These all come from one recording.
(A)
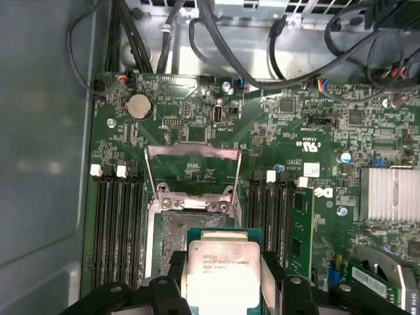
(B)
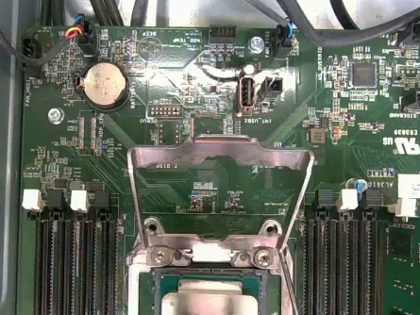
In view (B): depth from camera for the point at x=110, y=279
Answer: I'd say 16.6 cm.
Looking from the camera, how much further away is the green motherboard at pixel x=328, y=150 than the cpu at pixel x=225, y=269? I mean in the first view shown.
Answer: The green motherboard at pixel x=328, y=150 sits 6.1 cm further back.
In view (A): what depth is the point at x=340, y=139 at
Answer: About 21.6 cm from the camera.
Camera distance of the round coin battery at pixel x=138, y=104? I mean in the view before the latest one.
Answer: Maybe 21.3 cm.
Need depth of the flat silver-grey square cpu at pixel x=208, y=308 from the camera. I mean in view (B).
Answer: It's roughly 15.5 cm from the lens.
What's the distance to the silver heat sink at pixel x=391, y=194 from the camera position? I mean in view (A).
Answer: Approximately 20.2 cm.
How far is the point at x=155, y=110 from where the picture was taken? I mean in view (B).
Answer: About 17.8 cm from the camera.
